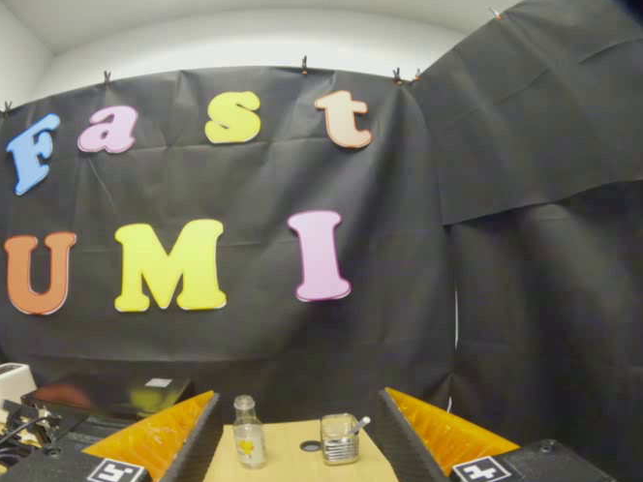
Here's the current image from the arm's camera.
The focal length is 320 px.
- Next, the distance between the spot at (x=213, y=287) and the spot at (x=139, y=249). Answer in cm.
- Roughly 27.1 cm
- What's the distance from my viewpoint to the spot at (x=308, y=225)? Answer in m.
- Roughly 0.962 m
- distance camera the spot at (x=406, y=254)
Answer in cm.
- Roughly 100.2 cm
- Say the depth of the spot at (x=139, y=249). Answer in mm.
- Roughly 836 mm
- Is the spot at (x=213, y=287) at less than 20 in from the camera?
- No
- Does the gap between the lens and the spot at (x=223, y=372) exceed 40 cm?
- Yes
